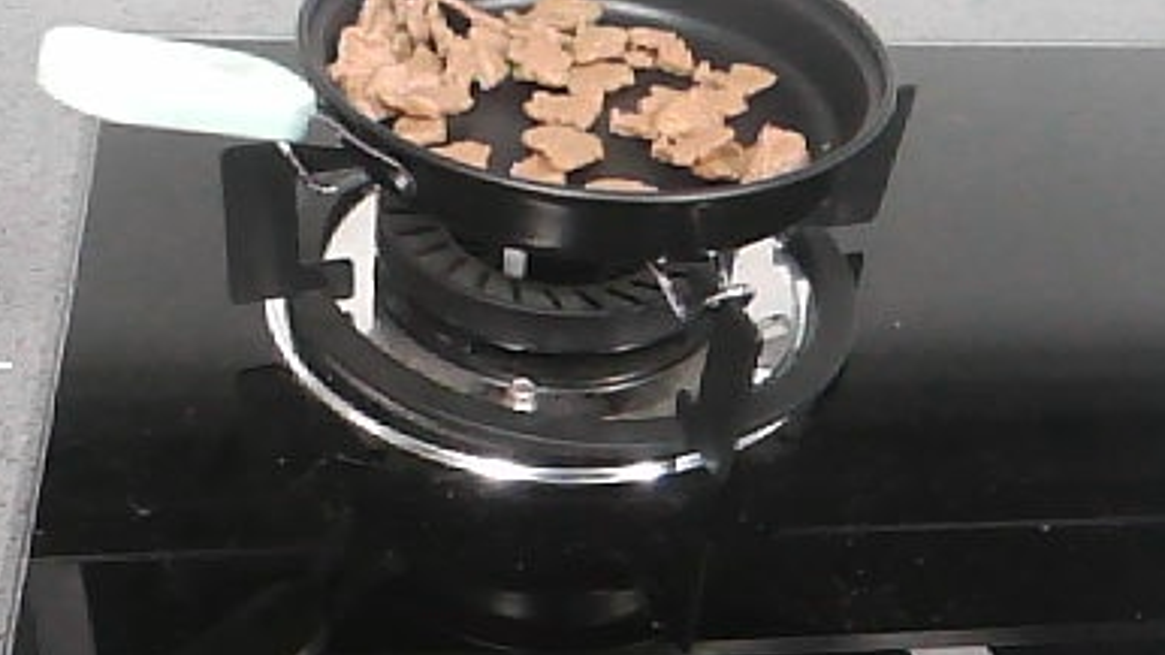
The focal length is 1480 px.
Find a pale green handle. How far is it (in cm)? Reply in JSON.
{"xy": [140, 79], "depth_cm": 32.0}
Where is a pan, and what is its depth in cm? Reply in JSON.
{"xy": [737, 4], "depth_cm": 45.9}
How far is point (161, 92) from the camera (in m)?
0.32
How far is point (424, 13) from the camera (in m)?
0.44
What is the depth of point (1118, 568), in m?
0.40
